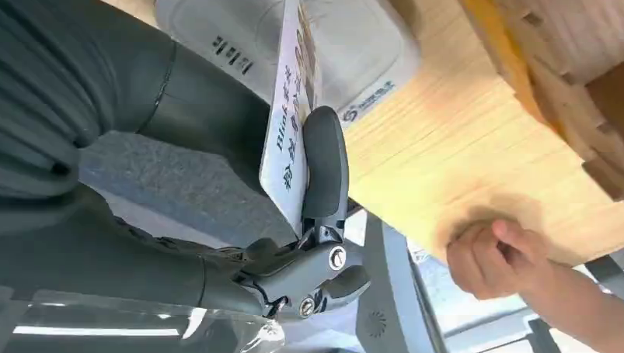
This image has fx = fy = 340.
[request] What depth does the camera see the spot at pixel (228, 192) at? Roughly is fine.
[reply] Roughly 1.46 m from the viewpoint.
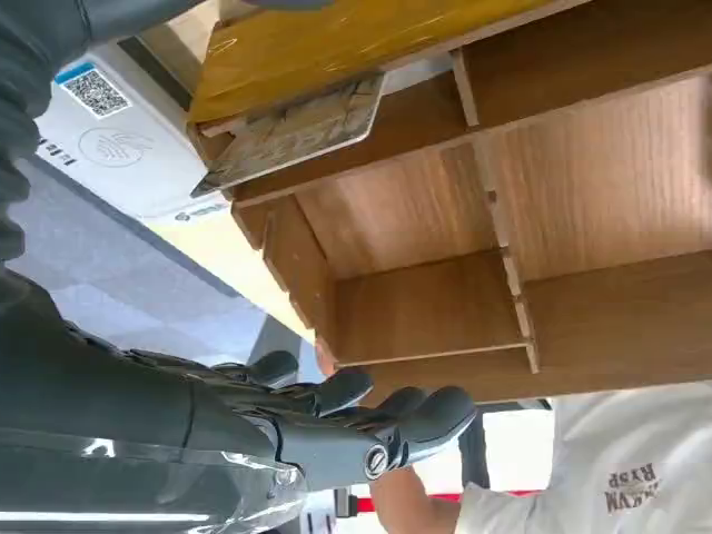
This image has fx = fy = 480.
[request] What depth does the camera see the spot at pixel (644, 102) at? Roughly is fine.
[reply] Roughly 0.19 m from the viewpoint.
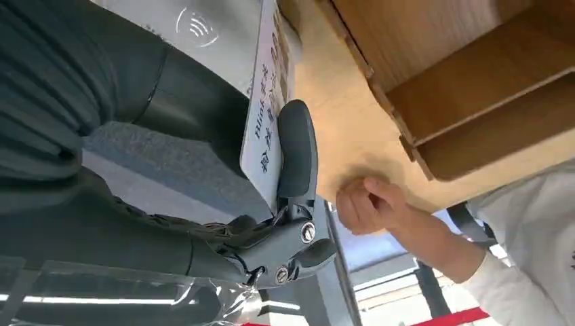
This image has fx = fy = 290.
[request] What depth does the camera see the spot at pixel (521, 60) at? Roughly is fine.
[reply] Roughly 0.17 m from the viewpoint.
